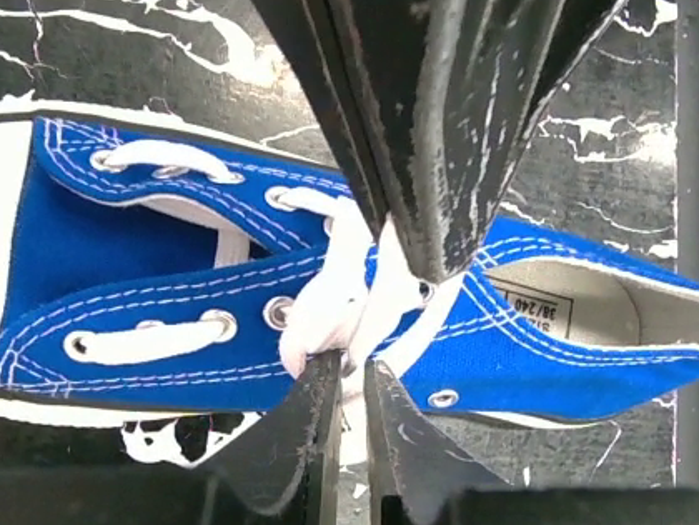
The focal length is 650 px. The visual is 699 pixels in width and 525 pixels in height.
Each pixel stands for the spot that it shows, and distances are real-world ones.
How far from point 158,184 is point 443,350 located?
0.082m

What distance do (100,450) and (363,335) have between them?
10.3 cm

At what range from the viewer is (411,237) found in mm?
91

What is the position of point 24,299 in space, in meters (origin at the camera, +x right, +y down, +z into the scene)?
(-0.079, 0.009, 0.158)

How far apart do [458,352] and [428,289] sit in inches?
0.77

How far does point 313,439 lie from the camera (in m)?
0.096

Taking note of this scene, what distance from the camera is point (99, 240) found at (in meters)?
0.165

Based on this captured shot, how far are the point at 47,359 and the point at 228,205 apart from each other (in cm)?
5.8

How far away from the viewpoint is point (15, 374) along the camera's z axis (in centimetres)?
16.1

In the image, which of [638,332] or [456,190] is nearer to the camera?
[456,190]

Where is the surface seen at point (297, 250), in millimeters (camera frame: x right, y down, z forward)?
(-13, -3, 157)

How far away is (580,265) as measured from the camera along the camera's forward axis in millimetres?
177

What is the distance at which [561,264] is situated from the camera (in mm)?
179

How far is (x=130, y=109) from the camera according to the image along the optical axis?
0.216 metres

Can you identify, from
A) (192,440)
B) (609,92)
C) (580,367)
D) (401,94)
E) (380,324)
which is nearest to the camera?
(401,94)

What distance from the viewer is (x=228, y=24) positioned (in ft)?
0.755

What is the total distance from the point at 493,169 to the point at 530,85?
12 mm

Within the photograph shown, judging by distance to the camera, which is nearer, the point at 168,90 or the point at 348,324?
the point at 348,324

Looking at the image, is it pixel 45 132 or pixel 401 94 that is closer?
pixel 401 94

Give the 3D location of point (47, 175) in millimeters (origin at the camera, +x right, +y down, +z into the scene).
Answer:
(-77, -22, 168)

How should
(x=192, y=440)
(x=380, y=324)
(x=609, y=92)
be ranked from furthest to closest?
(x=609, y=92) → (x=192, y=440) → (x=380, y=324)

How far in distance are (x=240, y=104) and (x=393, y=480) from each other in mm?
173

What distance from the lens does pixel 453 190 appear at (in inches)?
3.26
